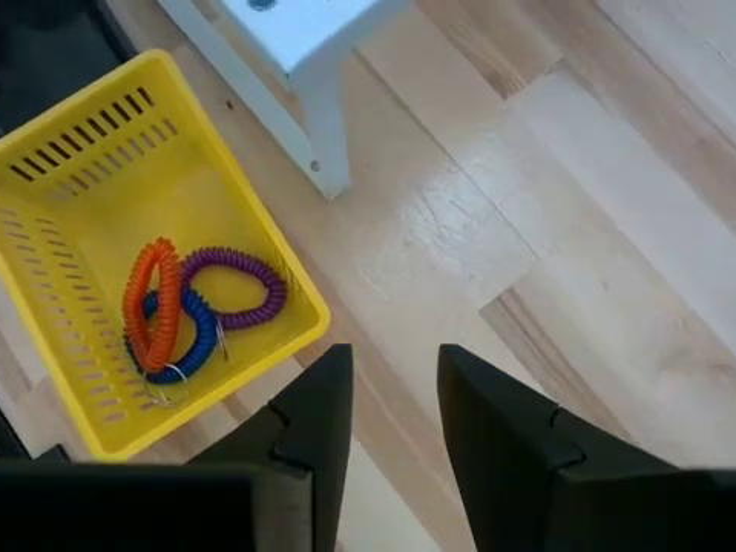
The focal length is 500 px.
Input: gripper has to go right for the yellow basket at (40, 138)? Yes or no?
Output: No.
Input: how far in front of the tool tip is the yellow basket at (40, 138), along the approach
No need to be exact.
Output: 14 centimeters.
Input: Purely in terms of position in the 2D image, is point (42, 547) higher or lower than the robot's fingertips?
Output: Lower.
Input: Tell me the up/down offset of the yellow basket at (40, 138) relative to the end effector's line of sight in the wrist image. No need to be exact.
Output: 4 centimeters up.
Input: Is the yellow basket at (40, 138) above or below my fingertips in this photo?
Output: Above.
